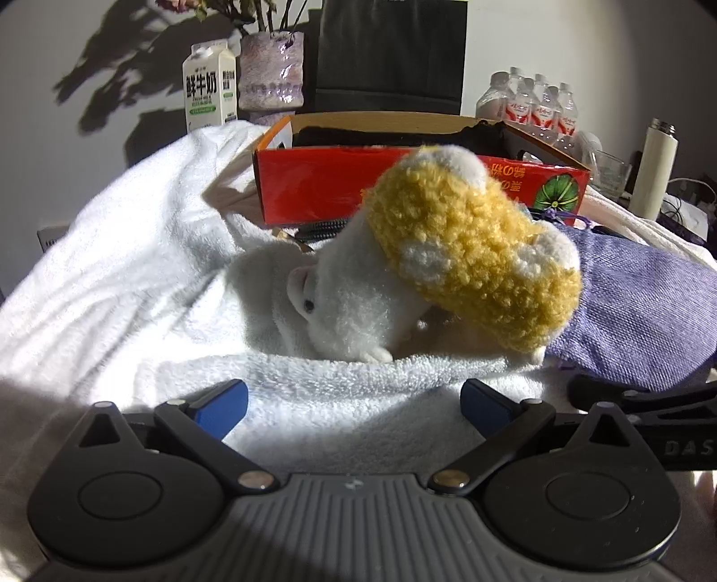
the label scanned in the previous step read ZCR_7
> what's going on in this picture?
a black gripper is in front of a white and yellow plush toy lying on a white towel, with a red box, bottles, a milk carton and a vase of flowers behind it.
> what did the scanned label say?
it said ZCR_7
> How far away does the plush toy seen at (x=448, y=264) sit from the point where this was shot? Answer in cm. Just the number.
11.5
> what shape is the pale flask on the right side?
it's a tall, slim cylinder.
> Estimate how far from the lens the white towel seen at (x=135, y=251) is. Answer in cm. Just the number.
25.6
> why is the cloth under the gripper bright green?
it's not green, it's white
